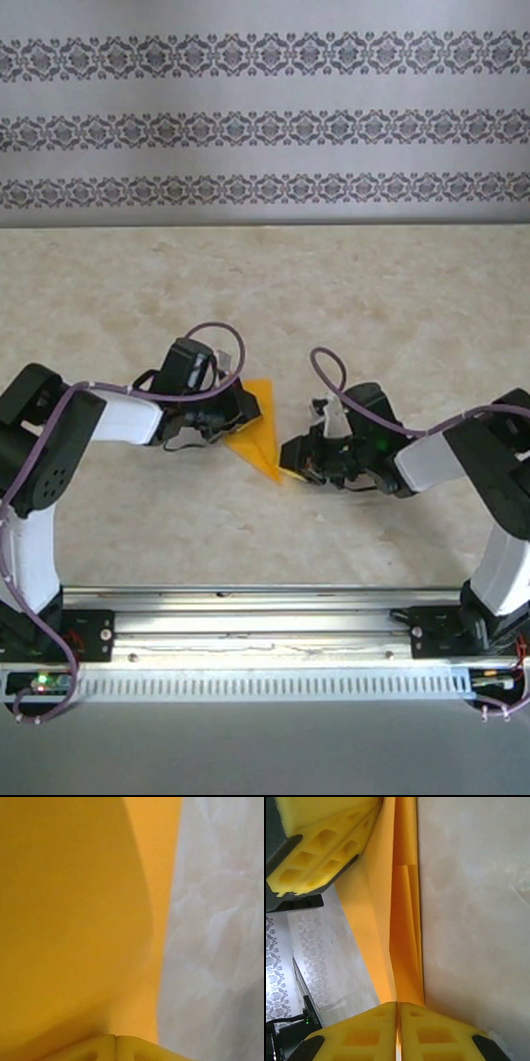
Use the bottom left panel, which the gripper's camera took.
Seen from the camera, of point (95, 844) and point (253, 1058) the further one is point (253, 1058).
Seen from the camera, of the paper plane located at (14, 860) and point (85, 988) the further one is point (85, 988).
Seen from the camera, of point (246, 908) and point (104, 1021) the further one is point (246, 908).
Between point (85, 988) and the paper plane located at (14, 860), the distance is 0.032 m.
